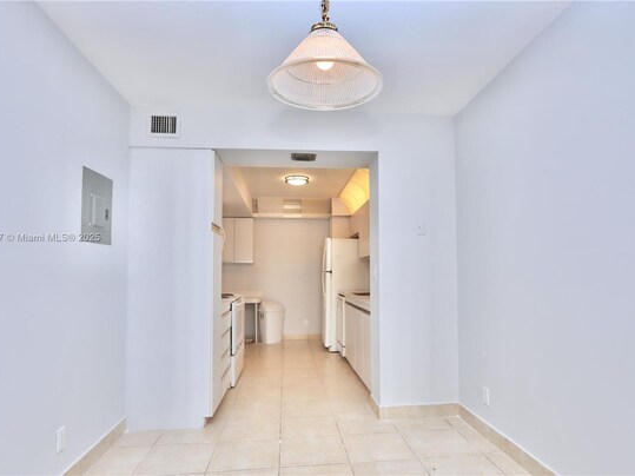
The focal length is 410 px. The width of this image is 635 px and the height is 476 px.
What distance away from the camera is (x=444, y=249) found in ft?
10.1

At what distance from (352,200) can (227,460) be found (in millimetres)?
3991

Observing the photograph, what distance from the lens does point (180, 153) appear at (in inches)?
117

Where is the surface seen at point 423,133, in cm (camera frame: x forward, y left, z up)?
(314, -82, 81)

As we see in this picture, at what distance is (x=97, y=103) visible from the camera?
2.45 meters

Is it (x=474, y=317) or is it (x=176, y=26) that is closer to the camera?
(x=176, y=26)

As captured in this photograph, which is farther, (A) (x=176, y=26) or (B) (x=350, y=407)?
(B) (x=350, y=407)

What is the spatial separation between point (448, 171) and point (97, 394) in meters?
2.82

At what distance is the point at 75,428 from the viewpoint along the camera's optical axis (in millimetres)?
2179

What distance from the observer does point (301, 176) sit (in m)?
4.95

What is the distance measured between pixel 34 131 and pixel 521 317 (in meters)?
2.60

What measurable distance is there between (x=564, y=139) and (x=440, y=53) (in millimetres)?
827

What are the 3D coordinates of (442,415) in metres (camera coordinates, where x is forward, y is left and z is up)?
(3.02, -0.93, -1.32)

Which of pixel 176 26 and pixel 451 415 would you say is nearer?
pixel 176 26

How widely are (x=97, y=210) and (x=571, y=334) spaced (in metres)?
2.60

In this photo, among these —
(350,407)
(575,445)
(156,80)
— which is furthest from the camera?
(350,407)

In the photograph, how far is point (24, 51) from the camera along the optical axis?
1780 millimetres

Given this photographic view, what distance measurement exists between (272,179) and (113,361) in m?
3.13

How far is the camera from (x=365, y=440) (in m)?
2.65

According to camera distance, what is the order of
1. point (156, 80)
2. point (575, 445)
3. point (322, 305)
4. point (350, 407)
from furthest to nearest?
point (322, 305) → point (350, 407) → point (156, 80) → point (575, 445)

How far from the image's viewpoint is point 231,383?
381 cm

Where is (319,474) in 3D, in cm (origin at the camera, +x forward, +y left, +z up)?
(222, -1, -129)

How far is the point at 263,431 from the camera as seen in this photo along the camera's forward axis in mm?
2806
